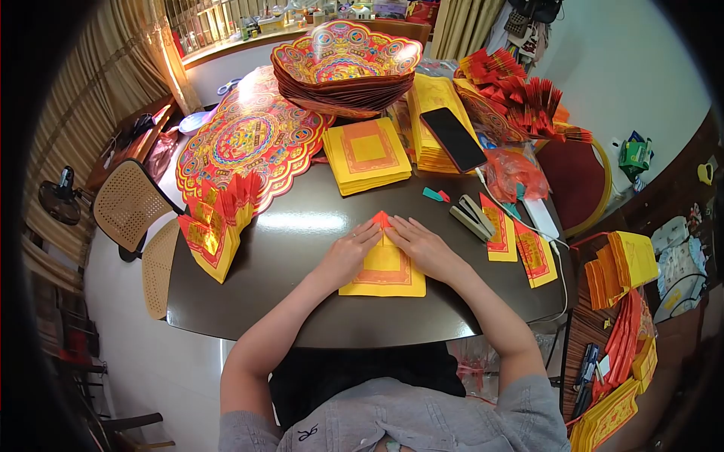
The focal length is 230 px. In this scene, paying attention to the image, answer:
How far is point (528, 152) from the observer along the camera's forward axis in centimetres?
60.7

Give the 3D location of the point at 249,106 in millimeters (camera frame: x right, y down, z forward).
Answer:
(-415, -396, 582)

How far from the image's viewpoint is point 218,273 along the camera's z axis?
14.96 inches

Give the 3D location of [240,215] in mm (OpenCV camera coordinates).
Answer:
(-275, -28, 404)

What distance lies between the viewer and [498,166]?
0.53m

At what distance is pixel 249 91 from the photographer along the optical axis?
49.68 inches

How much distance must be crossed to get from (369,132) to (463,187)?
0.27m

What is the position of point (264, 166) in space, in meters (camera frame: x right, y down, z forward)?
(-0.273, -0.152, 0.494)

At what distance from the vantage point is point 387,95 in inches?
18.59

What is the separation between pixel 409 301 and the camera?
40.9 cm

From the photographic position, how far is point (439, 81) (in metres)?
0.59

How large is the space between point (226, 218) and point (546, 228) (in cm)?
72.0

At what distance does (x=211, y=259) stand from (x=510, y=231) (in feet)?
2.14

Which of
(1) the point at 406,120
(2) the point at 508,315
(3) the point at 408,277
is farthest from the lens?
(1) the point at 406,120

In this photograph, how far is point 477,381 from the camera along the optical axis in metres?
0.91

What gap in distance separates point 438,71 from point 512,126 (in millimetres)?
437

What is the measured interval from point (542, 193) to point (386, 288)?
0.45 meters

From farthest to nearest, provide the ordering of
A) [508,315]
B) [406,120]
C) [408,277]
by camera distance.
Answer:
[406,120]
[408,277]
[508,315]

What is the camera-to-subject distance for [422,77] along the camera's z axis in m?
0.58

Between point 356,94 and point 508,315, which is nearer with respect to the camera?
point 508,315

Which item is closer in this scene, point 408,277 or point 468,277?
point 468,277

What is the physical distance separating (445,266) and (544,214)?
35.7 centimetres
